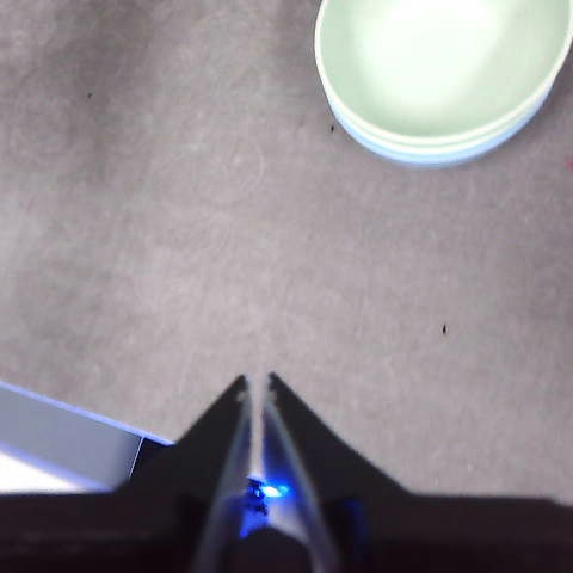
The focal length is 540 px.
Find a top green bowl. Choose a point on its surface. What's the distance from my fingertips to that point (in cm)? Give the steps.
Where the fingertips would meet: pixel (257, 388), depth ≈ 13.4 cm
Top green bowl: pixel (421, 72), depth ≈ 38.0 cm
Ahead = object depth − fingertip depth = 38.0 − 13.4 = 24.6 cm
Right of the fingertips ≈ 11.5 cm
Down from the fingertips ≈ -17.6 cm
Total distance = √(ahead² + right² + down²) = √(24.6² + 11.5² + (-17.6)²) = 32.4 cm
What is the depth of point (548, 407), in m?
0.324
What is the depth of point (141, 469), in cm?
8.7
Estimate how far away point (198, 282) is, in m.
0.404
